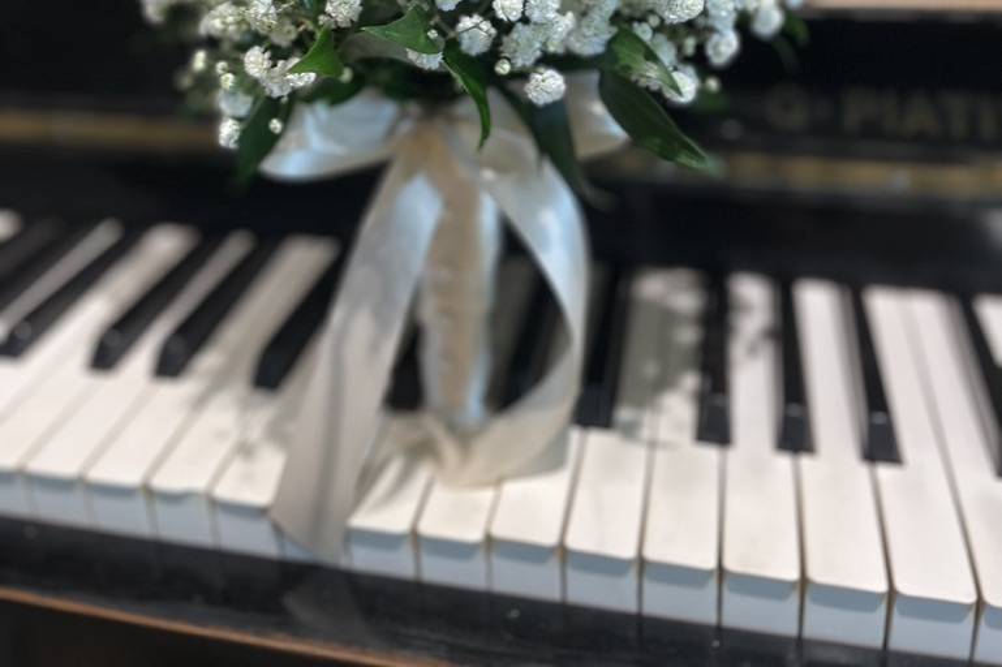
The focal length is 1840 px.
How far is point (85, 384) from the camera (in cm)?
66.4
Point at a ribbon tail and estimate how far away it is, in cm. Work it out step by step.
Location: (357, 356)
Endpoints: (302, 543), (420, 137)
Apparent size = sqrt((420 - 302)^2 + (543 - 137)^2) = 423 px
Real size ≈ 13.7 cm
Depth = focal length * real size / apparent size = 1840 * 13.7 / 423 = 59.6 cm
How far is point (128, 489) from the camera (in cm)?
61.2
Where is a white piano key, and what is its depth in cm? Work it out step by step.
Location: (919, 502)
Endpoints: (887, 288), (940, 655)
Apparent size = sqrt((940 - 887)^2 + (655 - 288)^2) = 371 px
Real size ≈ 11.6 cm
Depth = focal length * real size / apparent size = 1840 * 11.6 / 371 = 57.5 cm
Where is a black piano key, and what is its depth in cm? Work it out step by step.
Location: (792, 379)
Endpoints: (786, 280), (796, 451)
Apparent size = sqrt((796 - 786)^2 + (451 - 280)^2) = 171 px
Real size ≈ 5.8 cm
Depth = focal length * real size / apparent size = 1840 * 5.8 / 171 = 62.4 cm
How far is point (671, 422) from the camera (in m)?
0.633
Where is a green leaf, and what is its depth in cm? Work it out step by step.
Location: (555, 141)
Endpoints: (503, 84), (600, 205)
Apparent size = sqrt((600 - 503)^2 + (205 - 84)^2) = 155 px
Real size ≈ 4.7 cm
Depth = focal length * real size / apparent size = 1840 * 4.7 / 155 = 55.8 cm
